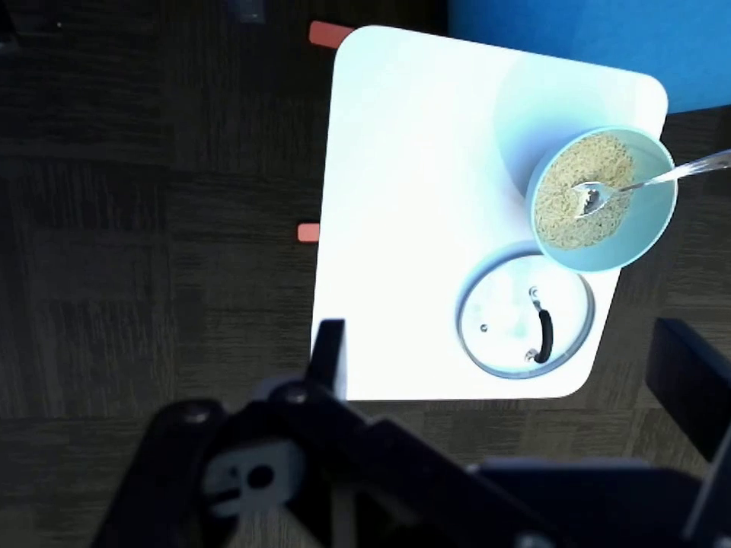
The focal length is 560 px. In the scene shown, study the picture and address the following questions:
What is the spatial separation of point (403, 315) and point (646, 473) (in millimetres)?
547

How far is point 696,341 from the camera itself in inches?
5.25

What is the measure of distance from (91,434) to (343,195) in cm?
116.5

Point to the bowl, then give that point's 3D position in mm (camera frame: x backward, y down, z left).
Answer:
(652, 217), at (-555, -58, -291)

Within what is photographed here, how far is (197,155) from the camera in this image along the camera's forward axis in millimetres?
1180

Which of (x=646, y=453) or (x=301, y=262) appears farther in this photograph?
(x=646, y=453)

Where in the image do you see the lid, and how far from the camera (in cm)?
(504,336), 65.6 cm

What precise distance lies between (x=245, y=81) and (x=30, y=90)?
398 millimetres

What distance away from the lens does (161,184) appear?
1.19 m

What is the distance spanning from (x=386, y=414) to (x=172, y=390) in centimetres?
54.0

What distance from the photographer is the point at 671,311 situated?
4.760ft

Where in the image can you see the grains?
[592, 159]

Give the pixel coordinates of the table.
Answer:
[402,228]

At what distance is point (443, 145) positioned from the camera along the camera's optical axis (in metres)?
0.57

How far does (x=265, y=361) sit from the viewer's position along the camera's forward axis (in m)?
1.39

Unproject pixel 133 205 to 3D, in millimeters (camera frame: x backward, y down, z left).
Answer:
(-1204, -144, 488)

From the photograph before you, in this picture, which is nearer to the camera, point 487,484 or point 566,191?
point 487,484

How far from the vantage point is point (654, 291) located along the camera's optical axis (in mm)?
1418

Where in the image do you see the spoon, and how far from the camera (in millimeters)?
(661,177), 531 millimeters

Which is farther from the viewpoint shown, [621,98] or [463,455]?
[463,455]

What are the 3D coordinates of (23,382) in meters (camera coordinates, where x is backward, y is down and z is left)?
(-1.340, 0.253, 0.793)

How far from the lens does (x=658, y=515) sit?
0.08m
